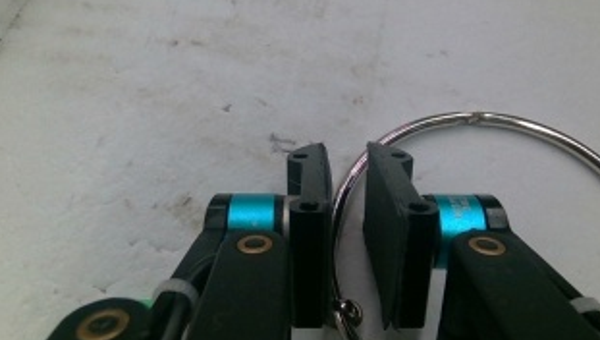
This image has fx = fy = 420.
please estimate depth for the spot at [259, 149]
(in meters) 0.121 m
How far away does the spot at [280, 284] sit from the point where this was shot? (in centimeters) 6.0 cm
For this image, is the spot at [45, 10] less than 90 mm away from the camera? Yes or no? No
